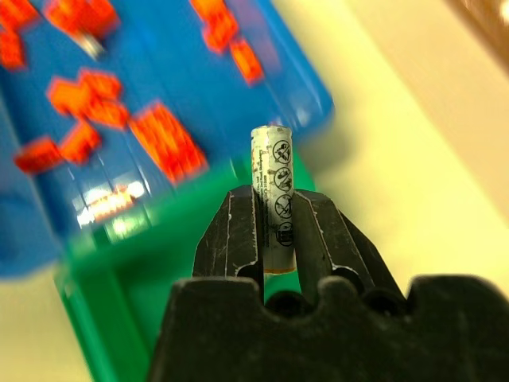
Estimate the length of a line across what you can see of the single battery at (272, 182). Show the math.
Actual size ≈ 4.8 cm
Opposite edges: (271, 126), (275, 273)
Apparent size = √((275 − 271)² + (273 − 126)²) = 147 px
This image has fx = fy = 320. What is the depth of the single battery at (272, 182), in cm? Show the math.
Distance from the camera = focal length × actual size / apparent size = 320 × 4.8 / 147 = 10.4 cm
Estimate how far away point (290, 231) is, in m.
0.10
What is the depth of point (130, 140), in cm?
25.7
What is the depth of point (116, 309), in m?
0.21
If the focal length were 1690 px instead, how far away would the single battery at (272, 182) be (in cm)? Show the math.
Distance from the camera = focal length × actual size / apparent size = 1690 × 4.8 / 147 = 55.2 cm
